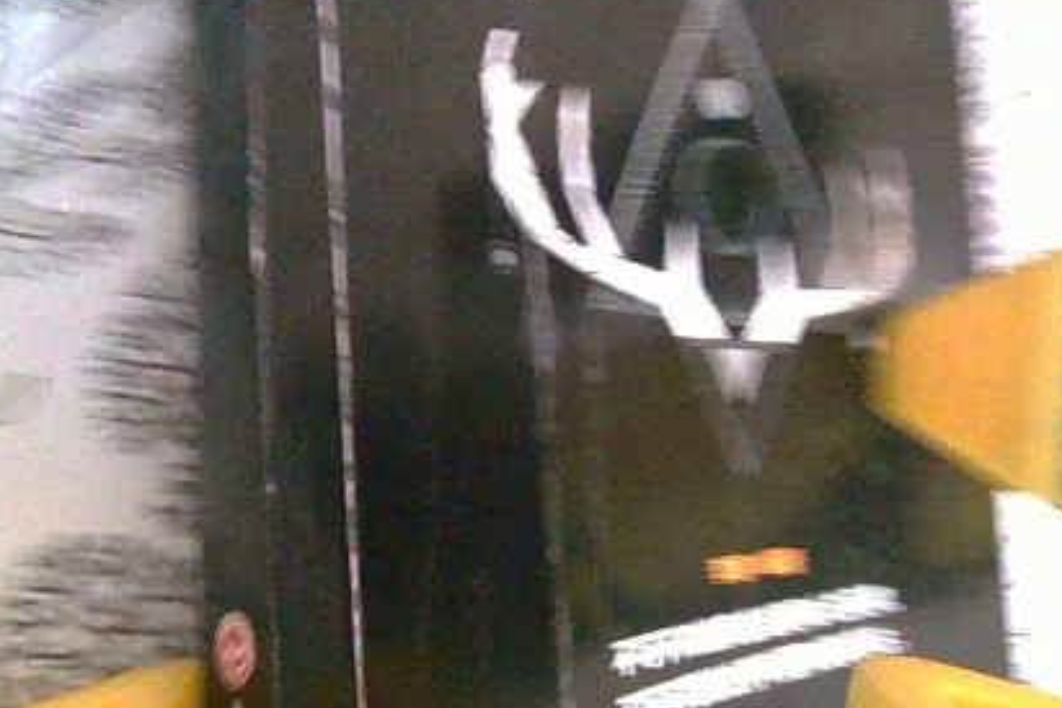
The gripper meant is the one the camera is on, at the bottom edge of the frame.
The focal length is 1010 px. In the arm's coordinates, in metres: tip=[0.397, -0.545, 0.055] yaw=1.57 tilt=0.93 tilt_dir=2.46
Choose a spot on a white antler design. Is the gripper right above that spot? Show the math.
White antler design: at (670, 233)
Where the gripper would land: (468, 694)
Offset right in the picture ≈ 0.031 m
Offset up in the picture ≈ 0.055 m
Picture right, in the arm's axes = (cos(yaw), sin(yaw)) = (cos(1.57), sin(1.57)) = (0.001, 1.000)
Picture up, in the arm's axes = (-sin(yaw), cos(yaw)) = (-1.000, 0.001)
Move = offset right × picture right + offset up × picture up = 0.031 × (0.001, 1.000) + 0.055 × (-1.000, 0.001) = (-0.055, 0.031) m
Target = tip + move = (0.397, -0.545) + (-0.055, 0.031) = (0.342, -0.514) m
Length of the move = √((-0.055)² + 0.031²) = 0.063 m
Lined up (within 0.02 m)? 0.063 ≥ 0.02, so no
